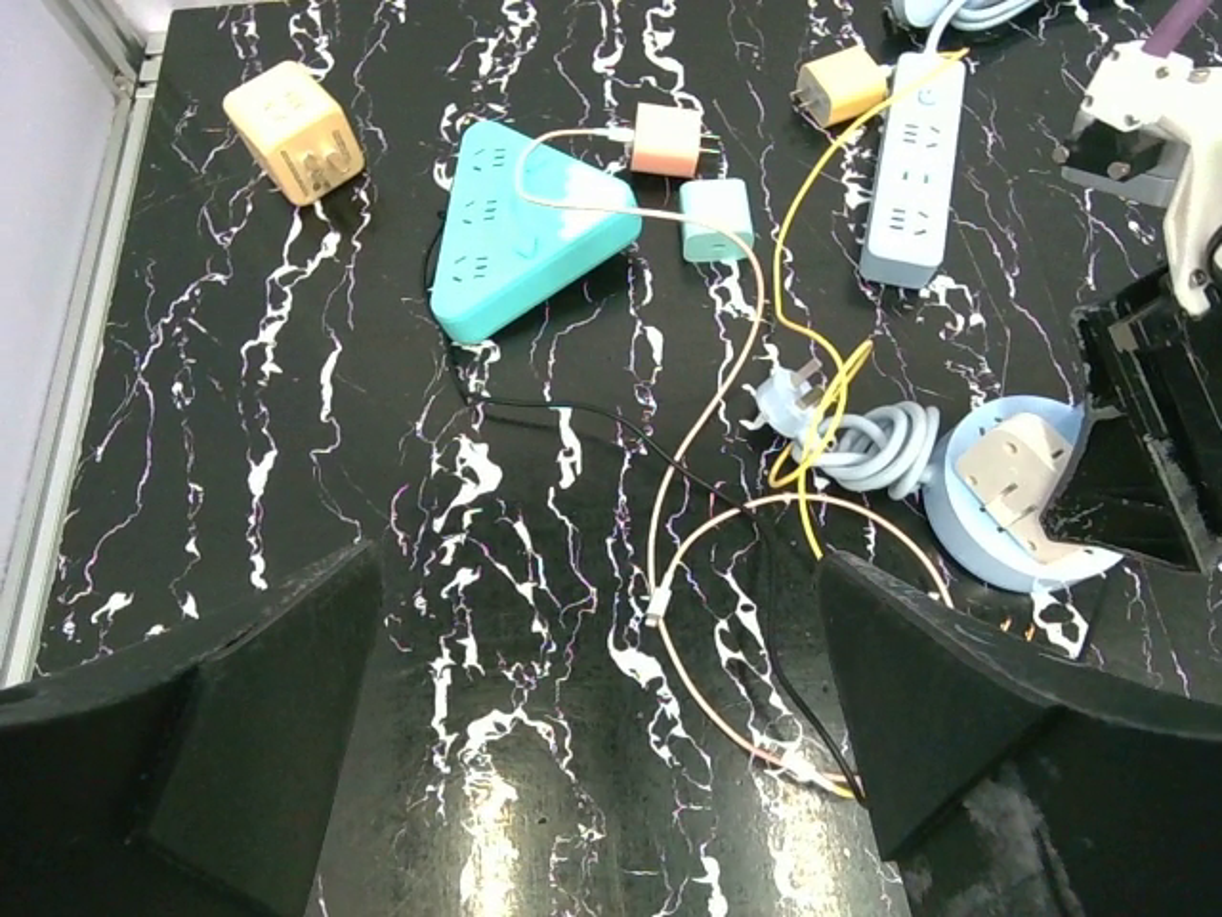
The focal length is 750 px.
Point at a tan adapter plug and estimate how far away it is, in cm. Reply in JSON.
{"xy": [294, 128], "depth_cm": 45.0}
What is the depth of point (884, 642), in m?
0.117
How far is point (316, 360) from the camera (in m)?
0.453
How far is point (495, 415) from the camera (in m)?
0.435
